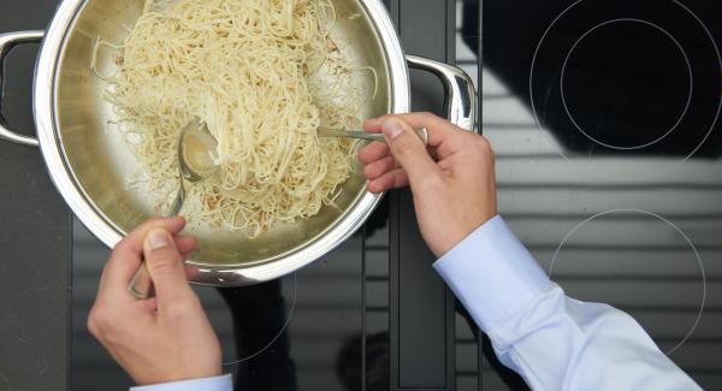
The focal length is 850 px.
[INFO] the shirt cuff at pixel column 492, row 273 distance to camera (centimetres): 88
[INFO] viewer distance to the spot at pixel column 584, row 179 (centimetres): 102
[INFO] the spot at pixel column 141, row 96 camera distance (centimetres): 93
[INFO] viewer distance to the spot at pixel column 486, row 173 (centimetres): 89
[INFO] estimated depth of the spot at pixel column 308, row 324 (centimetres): 99
